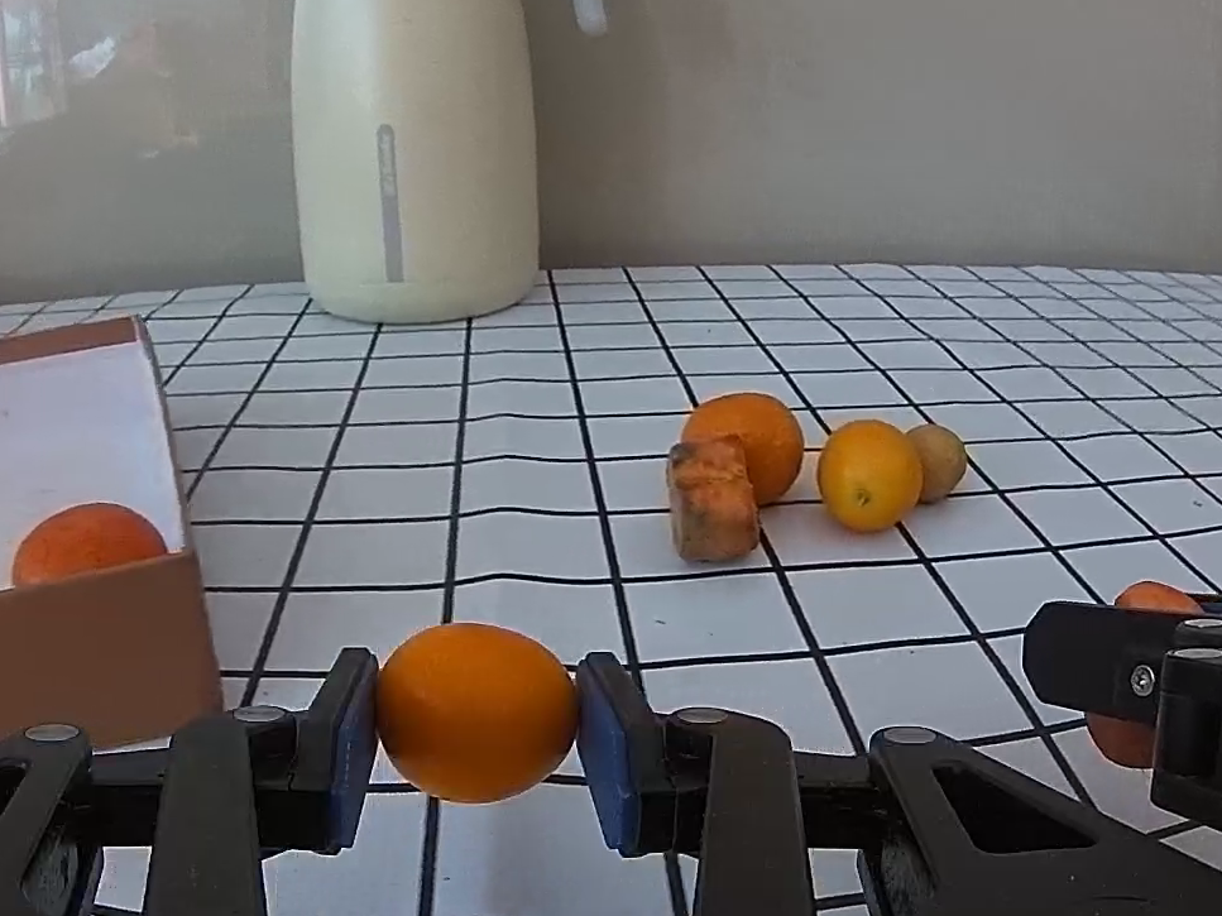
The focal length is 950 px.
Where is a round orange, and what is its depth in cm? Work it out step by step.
Location: (477, 711)
Opposite edges: (476, 623), (476, 802)
Size in pixels = 802 - 623 = 179 px
Real size ≈ 2.8 cm
Depth = focal length · real size / size in pixels = 950 · 2.8 / 179 = 14.9 cm
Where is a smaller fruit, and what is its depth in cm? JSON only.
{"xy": [939, 449], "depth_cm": 28.3}
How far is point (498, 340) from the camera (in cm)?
46.6
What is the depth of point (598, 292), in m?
0.54
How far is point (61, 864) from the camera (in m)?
0.08
